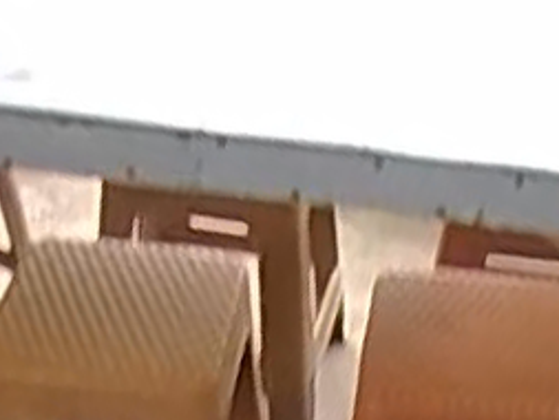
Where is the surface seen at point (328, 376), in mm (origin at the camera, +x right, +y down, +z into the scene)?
(81, 281, 2341)

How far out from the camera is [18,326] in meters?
1.796

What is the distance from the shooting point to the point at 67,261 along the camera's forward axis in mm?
1885

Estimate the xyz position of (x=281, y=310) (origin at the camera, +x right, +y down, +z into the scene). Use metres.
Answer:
(0.003, 0.158, 2.197)

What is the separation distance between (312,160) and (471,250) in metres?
0.467

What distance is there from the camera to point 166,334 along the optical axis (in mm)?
1735

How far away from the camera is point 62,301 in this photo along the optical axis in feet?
5.947

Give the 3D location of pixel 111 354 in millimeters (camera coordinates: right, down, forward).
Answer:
(-202, 175, 1699)

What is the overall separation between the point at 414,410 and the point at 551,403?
18.1 centimetres

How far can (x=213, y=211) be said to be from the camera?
2.201 metres

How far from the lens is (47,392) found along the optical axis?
170.4 cm

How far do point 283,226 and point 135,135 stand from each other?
2.060 ft

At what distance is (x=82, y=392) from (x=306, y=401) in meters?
0.603

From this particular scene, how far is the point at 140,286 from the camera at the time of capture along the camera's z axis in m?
1.840

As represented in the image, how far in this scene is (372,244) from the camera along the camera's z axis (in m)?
2.746

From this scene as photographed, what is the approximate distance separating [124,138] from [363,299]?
1.269 m

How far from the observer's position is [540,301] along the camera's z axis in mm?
1681
